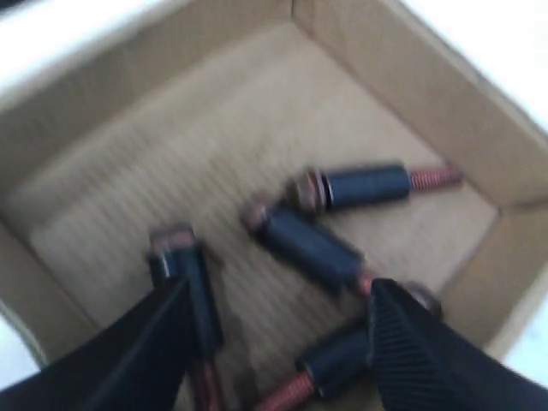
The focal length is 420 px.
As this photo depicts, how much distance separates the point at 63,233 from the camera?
154mm

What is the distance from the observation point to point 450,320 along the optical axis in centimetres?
16.1

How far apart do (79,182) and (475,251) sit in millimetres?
165

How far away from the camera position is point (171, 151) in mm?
174

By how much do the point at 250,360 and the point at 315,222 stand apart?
59 mm

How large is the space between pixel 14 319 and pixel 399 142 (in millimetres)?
162

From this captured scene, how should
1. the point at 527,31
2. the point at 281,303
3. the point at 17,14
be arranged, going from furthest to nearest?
the point at 527,31 → the point at 17,14 → the point at 281,303

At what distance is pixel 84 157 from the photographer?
0.547 ft

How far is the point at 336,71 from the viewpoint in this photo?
206 millimetres

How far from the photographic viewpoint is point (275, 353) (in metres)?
0.152

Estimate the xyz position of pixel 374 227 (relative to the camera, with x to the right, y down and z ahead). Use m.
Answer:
(0.042, 0.017, 0.178)

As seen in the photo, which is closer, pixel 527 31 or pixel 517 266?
pixel 517 266

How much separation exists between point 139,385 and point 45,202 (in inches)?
3.88

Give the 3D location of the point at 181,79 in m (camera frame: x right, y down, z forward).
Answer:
(-0.042, -0.048, 0.188)

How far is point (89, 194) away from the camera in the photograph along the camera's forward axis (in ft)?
0.527

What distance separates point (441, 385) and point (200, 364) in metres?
0.091

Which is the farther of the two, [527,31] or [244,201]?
[527,31]

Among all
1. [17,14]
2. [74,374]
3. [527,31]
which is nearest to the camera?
[74,374]

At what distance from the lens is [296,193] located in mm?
176

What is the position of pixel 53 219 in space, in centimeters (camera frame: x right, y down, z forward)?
(-8.0, 1.2, 15.4)

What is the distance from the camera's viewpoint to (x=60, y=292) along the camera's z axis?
14.8 cm
